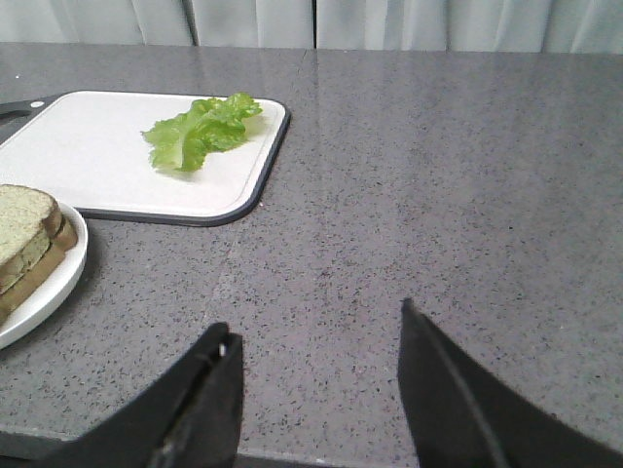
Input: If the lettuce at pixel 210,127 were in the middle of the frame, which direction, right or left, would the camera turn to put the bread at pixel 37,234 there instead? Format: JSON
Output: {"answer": "left"}
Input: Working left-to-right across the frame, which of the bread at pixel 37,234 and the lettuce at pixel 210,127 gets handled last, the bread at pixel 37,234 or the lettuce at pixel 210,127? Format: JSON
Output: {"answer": "the lettuce"}
